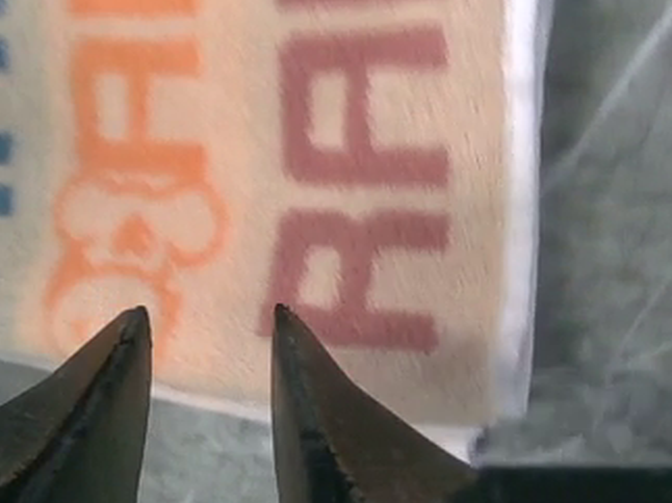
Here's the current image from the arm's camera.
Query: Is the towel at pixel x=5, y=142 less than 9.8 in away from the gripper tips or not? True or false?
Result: true
